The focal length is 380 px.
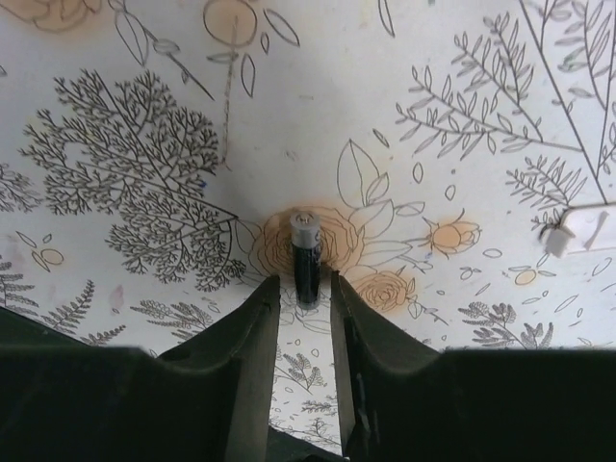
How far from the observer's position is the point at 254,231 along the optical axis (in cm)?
13.3

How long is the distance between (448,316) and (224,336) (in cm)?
12.4

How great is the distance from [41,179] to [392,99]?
0.350 feet

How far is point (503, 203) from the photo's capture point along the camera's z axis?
135 millimetres

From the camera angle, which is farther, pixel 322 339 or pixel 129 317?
pixel 322 339

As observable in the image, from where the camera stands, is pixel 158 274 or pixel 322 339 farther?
pixel 322 339

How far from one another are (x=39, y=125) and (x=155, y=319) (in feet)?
0.285

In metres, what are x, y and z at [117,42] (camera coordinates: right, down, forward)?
(-0.047, -0.047, 0.092)

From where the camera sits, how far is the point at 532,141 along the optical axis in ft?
0.393

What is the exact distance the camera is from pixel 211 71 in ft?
0.321

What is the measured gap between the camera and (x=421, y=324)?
178mm

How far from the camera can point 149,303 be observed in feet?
0.500

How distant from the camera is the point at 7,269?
13.4 centimetres

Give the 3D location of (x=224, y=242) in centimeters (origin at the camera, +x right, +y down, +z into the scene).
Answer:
(-3.0, 0.2, 13.5)

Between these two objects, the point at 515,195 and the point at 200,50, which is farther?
the point at 515,195

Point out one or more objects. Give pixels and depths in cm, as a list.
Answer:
- dark battery (305, 252): 13.4 cm

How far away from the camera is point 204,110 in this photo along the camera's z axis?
0.342 ft

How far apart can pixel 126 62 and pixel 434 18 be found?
7.8 centimetres
